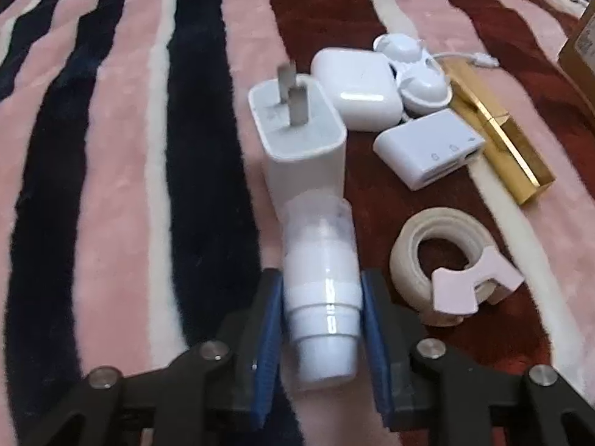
- Point to the striped blanket, then give the depth in centimeters.
- (78, 159), 14.1 centimetres
- Find the tape roll and give the pixel.
- (439, 256)
